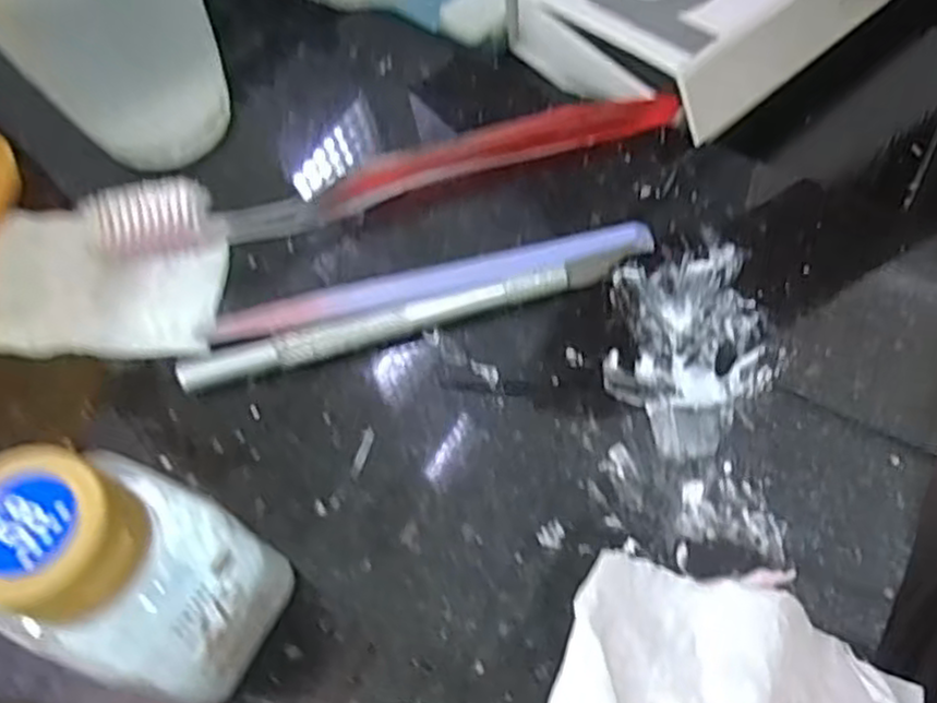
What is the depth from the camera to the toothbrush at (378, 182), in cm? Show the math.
Opposite edges: (88, 231), (674, 125)
Physical span parallel to the image plane ≈ 18.9 cm
Apparent span = √((674 - 88)² + (231 - 125)²) = 596 px
Focal length ≈ 790 px
Distance = focal length × physical span / apparent span = 790 × 18.9 / 596 = 25.1 cm
